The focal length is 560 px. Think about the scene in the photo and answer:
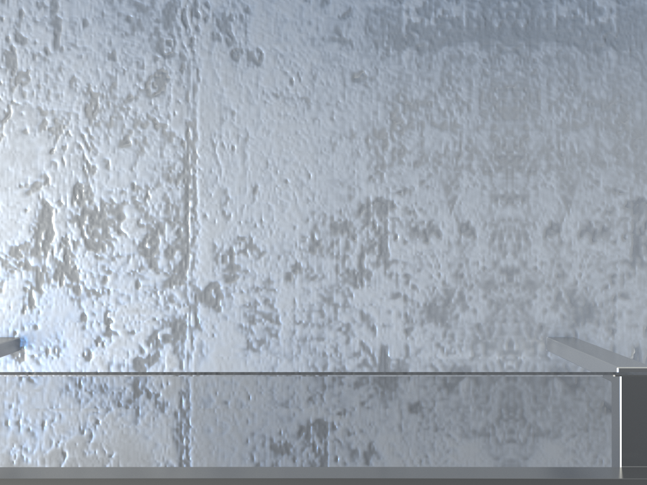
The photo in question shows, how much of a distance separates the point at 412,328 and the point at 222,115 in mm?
324

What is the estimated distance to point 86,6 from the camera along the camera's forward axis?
2.09 feet

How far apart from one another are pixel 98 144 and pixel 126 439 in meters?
0.34

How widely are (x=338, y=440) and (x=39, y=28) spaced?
556mm

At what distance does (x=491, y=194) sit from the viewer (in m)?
0.64

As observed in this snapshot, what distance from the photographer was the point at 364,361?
64cm

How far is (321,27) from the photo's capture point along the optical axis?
637mm

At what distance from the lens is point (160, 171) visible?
2.09 feet

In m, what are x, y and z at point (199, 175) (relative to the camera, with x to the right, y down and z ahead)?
(-0.14, -0.08, 0.64)

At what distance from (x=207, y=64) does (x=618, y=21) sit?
470 millimetres

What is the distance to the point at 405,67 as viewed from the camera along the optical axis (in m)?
0.64

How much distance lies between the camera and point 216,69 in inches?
25.1

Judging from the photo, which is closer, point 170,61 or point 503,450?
point 503,450

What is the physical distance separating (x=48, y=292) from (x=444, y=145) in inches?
18.9

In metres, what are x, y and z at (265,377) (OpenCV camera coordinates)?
(-0.05, 0.11, 0.45)

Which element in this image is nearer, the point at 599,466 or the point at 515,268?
the point at 599,466

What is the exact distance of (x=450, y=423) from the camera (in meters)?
0.45

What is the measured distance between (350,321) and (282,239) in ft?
0.40

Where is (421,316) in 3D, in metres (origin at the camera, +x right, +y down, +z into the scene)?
(0.11, 0.08, 0.64)

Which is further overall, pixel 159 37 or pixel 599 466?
pixel 159 37

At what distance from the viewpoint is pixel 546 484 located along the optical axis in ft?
1.47
